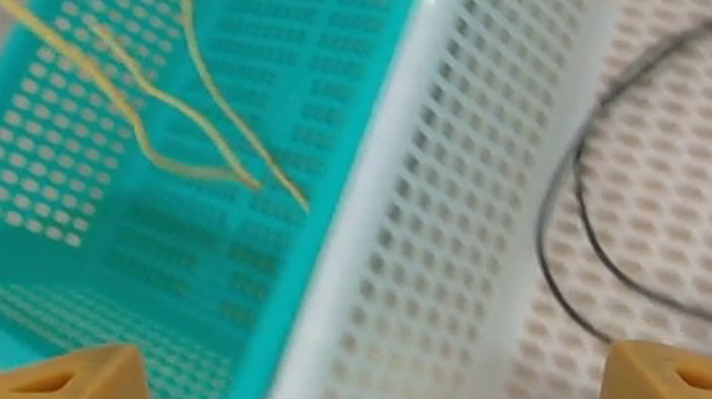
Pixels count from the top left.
Which lateral side of the teal basket at pixel (52,241), as seen in the photo, are the fingertips on? Return JSON.
Answer:
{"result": "right"}
Hey, if I nudge the gripper 24 cm forward, are the fingertips going to end up past the teal basket at pixel (52,241)? Return JSON.
Answer:
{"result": false}
